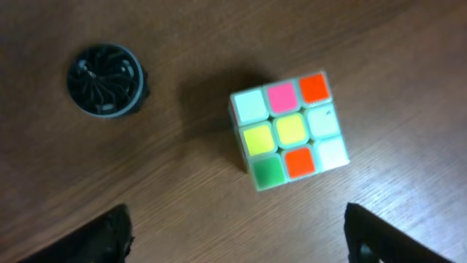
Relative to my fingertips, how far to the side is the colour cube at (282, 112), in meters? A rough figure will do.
0.03 m right
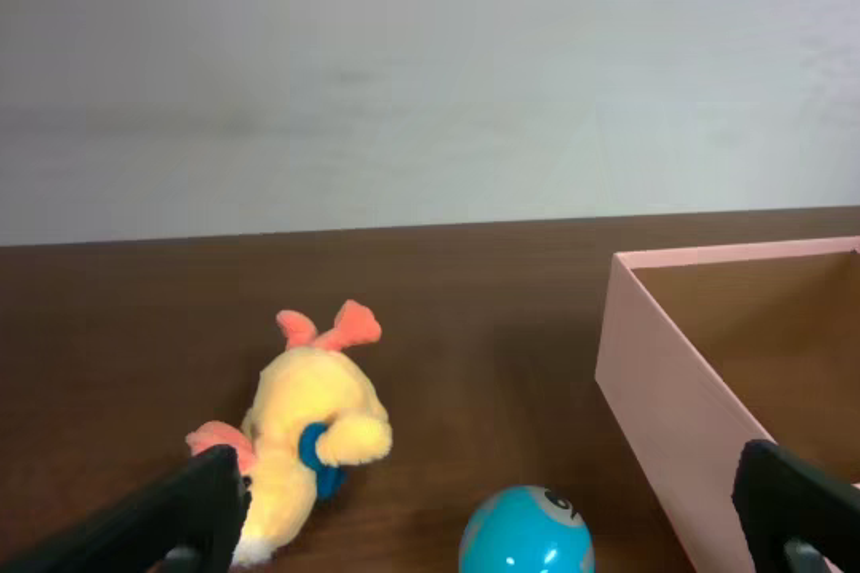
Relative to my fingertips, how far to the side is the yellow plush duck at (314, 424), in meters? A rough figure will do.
0.09 m left
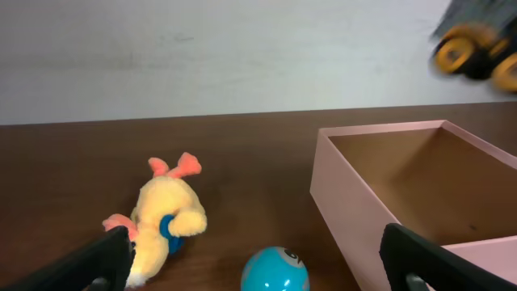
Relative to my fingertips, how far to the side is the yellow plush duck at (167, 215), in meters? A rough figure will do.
0.09 m left
